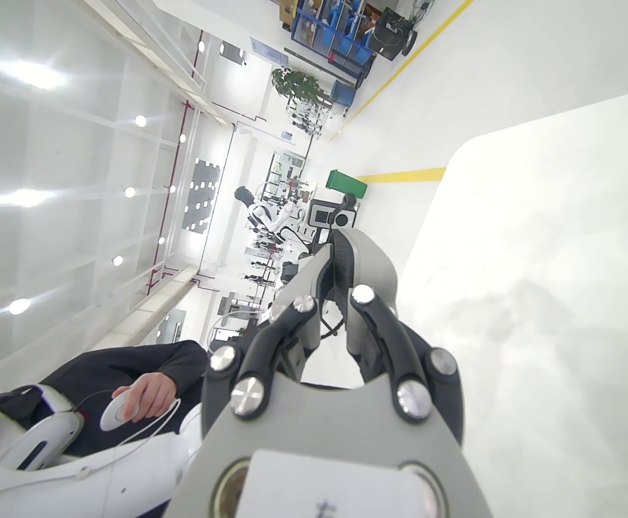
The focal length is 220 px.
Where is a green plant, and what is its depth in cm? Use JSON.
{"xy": [291, 83], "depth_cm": 499.8}
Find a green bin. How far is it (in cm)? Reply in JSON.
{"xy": [341, 182], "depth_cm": 265.0}
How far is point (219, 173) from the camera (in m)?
7.09
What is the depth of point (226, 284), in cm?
730.1
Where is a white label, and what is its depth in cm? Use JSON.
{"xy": [284, 484], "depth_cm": 4.4}
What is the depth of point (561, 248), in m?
0.26
